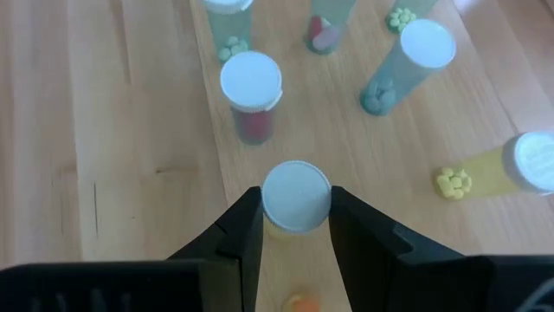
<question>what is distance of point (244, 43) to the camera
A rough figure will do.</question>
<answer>Roughly 17 cm.</answer>
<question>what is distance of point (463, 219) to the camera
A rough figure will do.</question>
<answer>Roughly 17 cm.</answer>
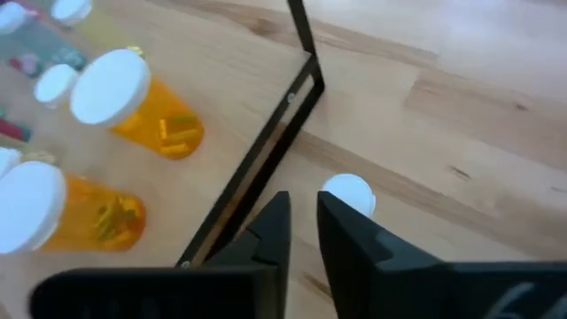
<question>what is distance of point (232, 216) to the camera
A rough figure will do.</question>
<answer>Roughly 20 cm.</answer>
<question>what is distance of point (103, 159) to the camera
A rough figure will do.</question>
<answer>Roughly 23 cm.</answer>
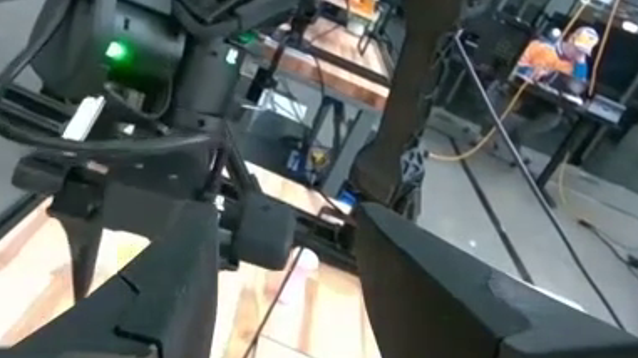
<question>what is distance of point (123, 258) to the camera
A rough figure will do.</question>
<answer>Roughly 53 cm.</answer>
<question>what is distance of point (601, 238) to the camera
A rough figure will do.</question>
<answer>Roughly 414 cm.</answer>
